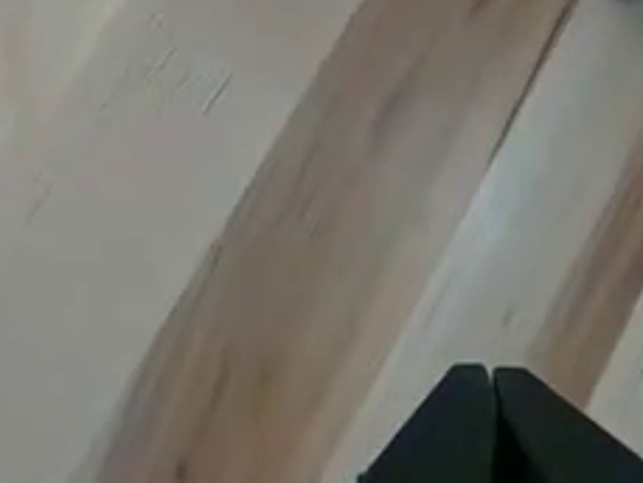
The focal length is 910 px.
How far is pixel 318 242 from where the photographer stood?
0.646 feet

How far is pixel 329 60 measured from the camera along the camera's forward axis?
205 mm

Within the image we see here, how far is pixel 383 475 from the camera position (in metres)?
0.075

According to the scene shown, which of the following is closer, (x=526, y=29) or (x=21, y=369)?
(x=21, y=369)

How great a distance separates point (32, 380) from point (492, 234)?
3.96 inches

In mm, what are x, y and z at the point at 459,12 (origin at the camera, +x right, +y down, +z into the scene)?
(32, -53, 209)

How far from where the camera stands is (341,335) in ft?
0.635

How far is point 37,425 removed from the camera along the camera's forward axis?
0.186m

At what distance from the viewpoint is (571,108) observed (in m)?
0.207

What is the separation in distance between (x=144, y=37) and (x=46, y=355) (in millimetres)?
70

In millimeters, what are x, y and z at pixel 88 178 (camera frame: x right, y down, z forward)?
(-48, -13, 196)

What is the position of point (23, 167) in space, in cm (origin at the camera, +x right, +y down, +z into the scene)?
(-6.1, -1.5, 19.6)

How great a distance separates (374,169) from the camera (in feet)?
0.659

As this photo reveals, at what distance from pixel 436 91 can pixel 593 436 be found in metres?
0.132

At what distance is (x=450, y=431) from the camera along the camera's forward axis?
8.4 cm

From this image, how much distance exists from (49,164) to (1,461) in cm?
6.1

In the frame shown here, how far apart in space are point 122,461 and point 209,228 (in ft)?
0.165

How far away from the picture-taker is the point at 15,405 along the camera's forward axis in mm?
187
